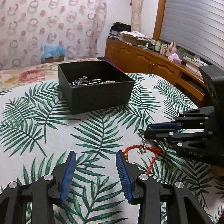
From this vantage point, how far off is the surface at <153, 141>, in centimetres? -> Its depth is about 20.1 centimetres.
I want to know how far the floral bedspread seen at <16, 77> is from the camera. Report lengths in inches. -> Somewhere near 33.6 inches.
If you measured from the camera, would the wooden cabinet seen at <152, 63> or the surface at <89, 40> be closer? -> It's the wooden cabinet seen at <152, 63>.
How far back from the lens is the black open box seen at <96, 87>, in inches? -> Roughly 7.8 inches from the viewpoint.
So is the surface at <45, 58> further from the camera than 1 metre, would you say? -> yes
